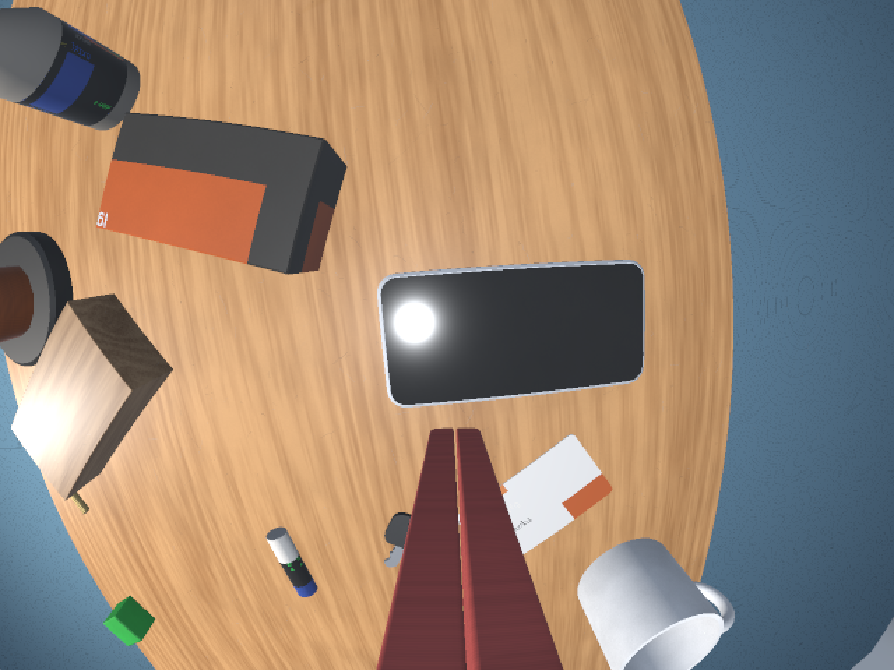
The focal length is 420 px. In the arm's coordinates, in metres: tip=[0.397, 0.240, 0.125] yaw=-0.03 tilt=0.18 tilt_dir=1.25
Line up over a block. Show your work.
Block: at (87, 391)
Going straight down, the gripper lands at: (440, 361)
Error right in the picture ≈ -0.188 m
Error up in the picture ≈ -0.008 m
Picture right, in the arm's axes = (cos(yaw), sin(yaw)) = (cos(-0.03), sin(-0.03)) = (1.000, -0.030)
Picture up, in the arm's axes = (-sin(yaw), cos(yaw)) = (0.030, 1.000)
Move = error right × picture right + error up × picture up = -0.188 × (1.000, -0.030) + (-0.008) × (0.030, 1.000) = (-0.188, -0.002) m
Target = tip + move = (0.397, 0.240) + (-0.188, -0.002) = (0.209, 0.238) m
Length of the move = √((-0.188)² + (-0.002)²) = 0.188 m
Lined up to begin with (within 0.02 m)? 0.188 ≥ 0.02, so no
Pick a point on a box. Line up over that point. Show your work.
Box: at (224, 190)
Going straight down, the gripper lands at: (440, 361)
Error right in the picture ≈ -0.087 m
Error up in the picture ≈ 0.080 m
Picture right, in the arm's axes = (cos(yaw), sin(yaw)) = (cos(-0.03), sin(-0.03)) = (1.000, -0.030)
Picture up, in the arm's axes = (-sin(yaw), cos(yaw)) = (0.030, 1.000)
Move = error right × picture right + error up × picture up = -0.087 × (1.000, -0.030) + 0.080 × (0.030, 1.000) = (-0.085, 0.083) m
Target = tip + move = (0.397, 0.240) + (-0.085, 0.083) = (0.312, 0.323) m
Length of the move = √((-0.085)² + 0.083²) = 0.119 m
Lined up to begin with (within 0.02 m)? 0.119 ≥ 0.02, so no
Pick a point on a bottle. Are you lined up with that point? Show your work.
Bottle: at (70, 76)
Going straight down, the gripper lands at: (440, 361)
Error right in the picture ≈ -0.183 m
Error up in the picture ≈ 0.154 m
Picture right, in the arm's axes = (cos(yaw), sin(yaw)) = (cos(-0.03), sin(-0.03)) = (1.000, -0.030)
Picture up, in the arm's axes = (-sin(yaw), cos(yaw)) = (0.030, 1.000)
Move = error right × picture right + error up × picture up = -0.183 × (1.000, -0.030) + 0.154 × (0.030, 1.000) = (-0.178, 0.159) m
Target = tip + move = (0.397, 0.240) + (-0.178, 0.159) = (0.219, 0.399) m
Length of the move = √((-0.178)² + 0.159²) = 0.239 m
Lined up (within 0.02 m)? 0.239 ≥ 0.02, so no
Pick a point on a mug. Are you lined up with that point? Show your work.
Mug: at (650, 605)
Going straight down, the gripper lands at: (440, 361)
Error right in the picture ≈ 0.117 m
Error up in the picture ≈ -0.138 m
Picture right, in the arm's axes = (cos(yaw), sin(yaw)) = (cos(-0.03), sin(-0.03)) = (1.000, -0.030)
Picture up, in the arm's axes = (-sin(yaw), cos(yaw)) = (0.030, 1.000)
Move = error right × picture right + error up × picture up = 0.117 × (1.000, -0.030) + (-0.138) × (0.030, 1.000) = (0.113, -0.142) m
Target = tip + move = (0.397, 0.240) + (0.113, -0.142) = (0.510, 0.098) m
Length of the move = √(0.113² + (-0.142)²) = 0.181 m
Lined up (within 0.02 m)? 0.181 ≥ 0.02, so no
